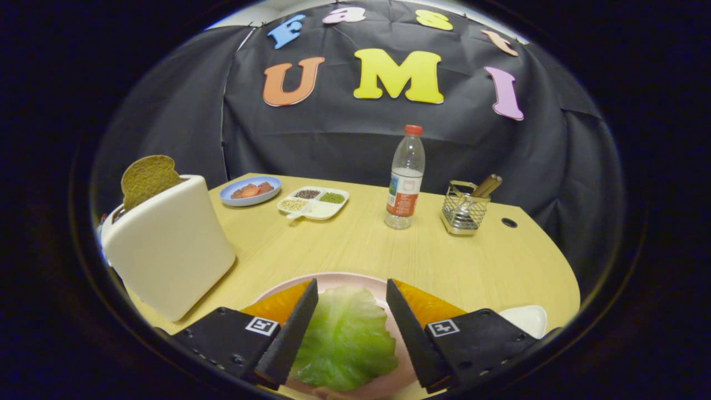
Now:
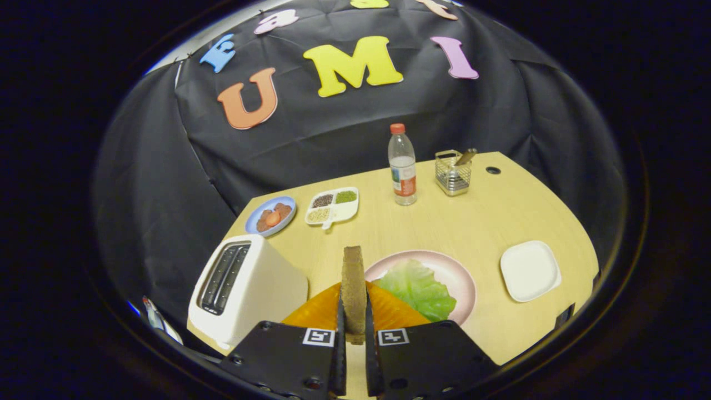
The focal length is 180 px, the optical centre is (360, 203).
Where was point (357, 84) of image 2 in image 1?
[395, 95]
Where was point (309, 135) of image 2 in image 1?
[329, 131]
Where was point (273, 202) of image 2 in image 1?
[261, 179]
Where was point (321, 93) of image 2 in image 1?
[356, 93]
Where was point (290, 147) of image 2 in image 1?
[306, 137]
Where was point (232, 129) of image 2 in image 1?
[262, 102]
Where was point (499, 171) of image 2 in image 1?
[515, 225]
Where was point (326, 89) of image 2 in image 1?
[362, 91]
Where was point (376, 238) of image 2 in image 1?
[340, 249]
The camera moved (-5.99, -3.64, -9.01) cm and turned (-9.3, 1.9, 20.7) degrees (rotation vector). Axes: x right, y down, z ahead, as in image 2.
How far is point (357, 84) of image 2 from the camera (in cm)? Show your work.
Match in image 1: (395, 95)
Lens distortion: too large to triangulate
Depth ~ 57.6 cm
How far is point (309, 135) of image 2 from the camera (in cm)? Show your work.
Match in image 1: (329, 131)
Lens distortion: too large to triangulate
Depth ~ 70.3 cm
